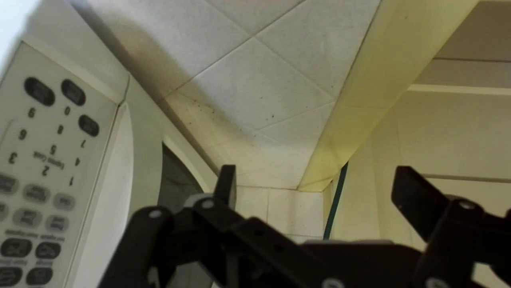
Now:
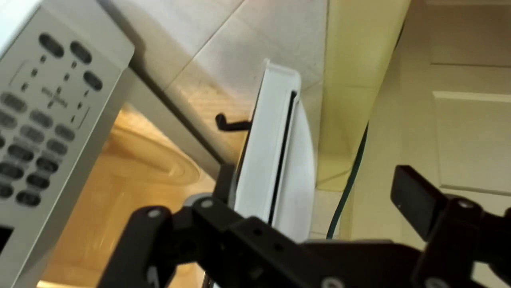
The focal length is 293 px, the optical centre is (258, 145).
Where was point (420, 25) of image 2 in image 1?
hidden
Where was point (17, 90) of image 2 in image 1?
[4, 164]
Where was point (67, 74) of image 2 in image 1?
[60, 125]
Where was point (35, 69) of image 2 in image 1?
[23, 129]
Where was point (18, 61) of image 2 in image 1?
[2, 125]
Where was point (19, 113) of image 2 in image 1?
[9, 194]
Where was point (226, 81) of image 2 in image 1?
[227, 100]
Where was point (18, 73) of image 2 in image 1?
[4, 140]
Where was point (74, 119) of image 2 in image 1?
[72, 180]
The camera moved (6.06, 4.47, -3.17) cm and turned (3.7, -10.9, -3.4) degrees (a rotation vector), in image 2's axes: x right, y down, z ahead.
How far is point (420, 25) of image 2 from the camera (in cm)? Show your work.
Match in image 1: hidden, so can't triangulate
Estimated depth ≈ 88.5 cm
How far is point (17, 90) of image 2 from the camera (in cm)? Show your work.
Match in image 1: (4, 164)
Lens distortion: small
With the camera's turn undone = (4, 164) rotated by (-3.7, 10.9, 3.4) degrees = (87, 168)
Disparity in y = 168 − 90 = 78 px
Pixels from centre = 168 − 145 = 23 px
Depth = (focal length × move down − pixels from centre × move ahead) / disparity = (293 × 4.47 − 23 × (-3.17)) / 78 = (1309.71 − (-72.91)) / 78 = 1382.62 / 78 = 17.7 cm
